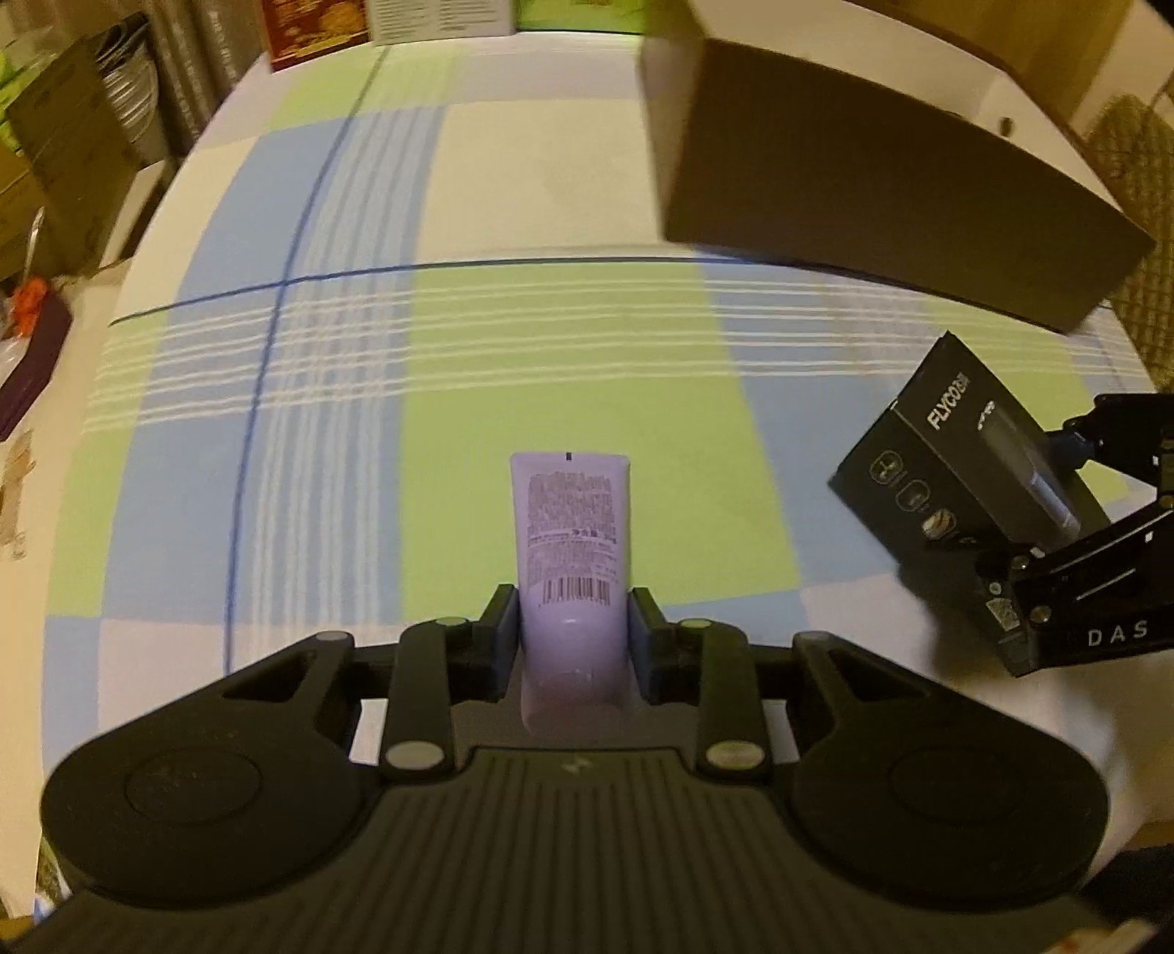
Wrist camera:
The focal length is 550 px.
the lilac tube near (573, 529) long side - 6 cm
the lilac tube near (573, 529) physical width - 3 cm
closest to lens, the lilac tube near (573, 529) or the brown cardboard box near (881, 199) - the lilac tube
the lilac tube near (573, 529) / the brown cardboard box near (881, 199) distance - 22 cm
